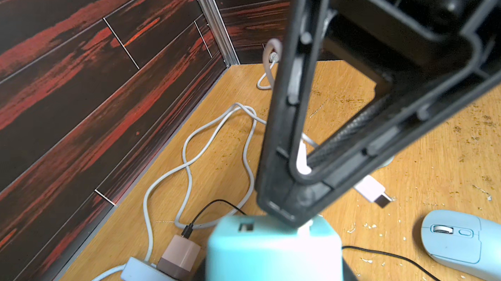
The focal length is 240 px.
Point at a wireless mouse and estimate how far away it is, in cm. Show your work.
Pixel: (469, 243)
Edges: (477, 276), (499, 224)
Size in pixels = √((499 - 477)² + (276 - 224)²) = 56 px
Actual size ≈ 5.5 cm
Distance = focal length · actual size / size in pixels = 240 · 5.5 / 56 = 23.6 cm
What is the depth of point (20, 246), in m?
0.375
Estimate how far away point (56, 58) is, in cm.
39.7
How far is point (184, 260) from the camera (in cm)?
31.5
